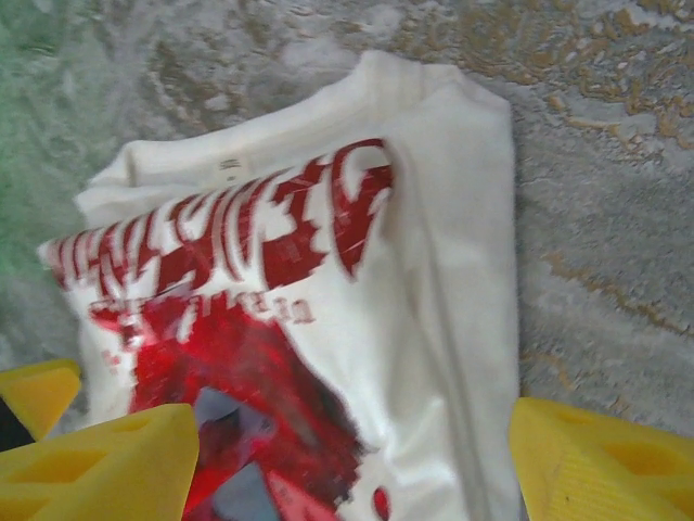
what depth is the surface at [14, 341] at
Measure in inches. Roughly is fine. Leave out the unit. 15
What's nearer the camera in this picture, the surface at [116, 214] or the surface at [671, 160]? surface at [671, 160]
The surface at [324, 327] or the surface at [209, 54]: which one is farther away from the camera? surface at [209, 54]
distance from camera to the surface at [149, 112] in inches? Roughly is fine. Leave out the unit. 9
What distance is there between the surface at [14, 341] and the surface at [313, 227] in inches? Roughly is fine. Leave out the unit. 16
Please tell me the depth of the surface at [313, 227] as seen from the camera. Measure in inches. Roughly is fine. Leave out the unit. 5
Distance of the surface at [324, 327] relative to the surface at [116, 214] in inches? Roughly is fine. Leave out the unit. 7
